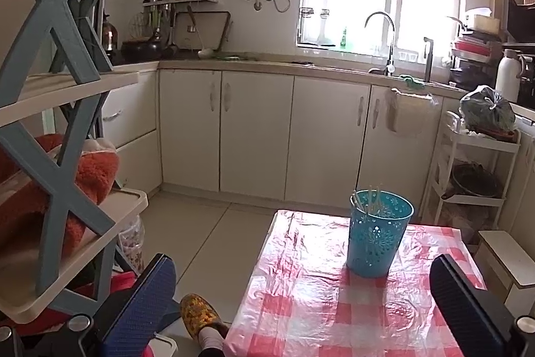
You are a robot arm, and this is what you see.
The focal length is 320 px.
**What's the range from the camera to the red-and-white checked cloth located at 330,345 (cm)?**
46.4 centimetres

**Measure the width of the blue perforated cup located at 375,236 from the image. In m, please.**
0.111 metres

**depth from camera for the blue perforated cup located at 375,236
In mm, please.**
605 millimetres

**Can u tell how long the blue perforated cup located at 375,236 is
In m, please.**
0.190 metres

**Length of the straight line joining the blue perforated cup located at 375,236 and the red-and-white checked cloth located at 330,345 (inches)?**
9.2 inches

